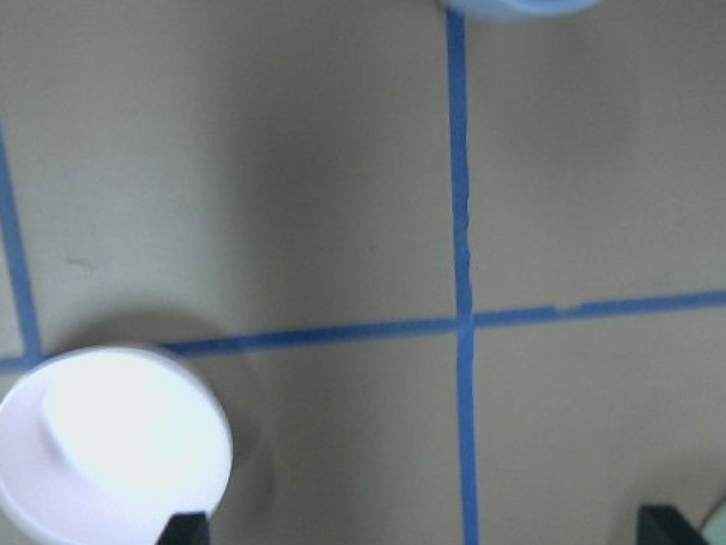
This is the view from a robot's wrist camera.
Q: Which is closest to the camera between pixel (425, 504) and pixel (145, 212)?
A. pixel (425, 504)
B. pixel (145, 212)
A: B.
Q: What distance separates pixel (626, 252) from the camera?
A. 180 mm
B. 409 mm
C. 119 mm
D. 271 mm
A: B.
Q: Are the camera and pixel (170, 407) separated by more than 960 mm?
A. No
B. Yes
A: A.
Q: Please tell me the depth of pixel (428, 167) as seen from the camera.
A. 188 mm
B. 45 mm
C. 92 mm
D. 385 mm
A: D.
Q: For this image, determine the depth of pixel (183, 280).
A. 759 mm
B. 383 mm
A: B.
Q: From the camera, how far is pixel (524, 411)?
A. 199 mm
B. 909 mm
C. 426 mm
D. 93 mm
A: C.
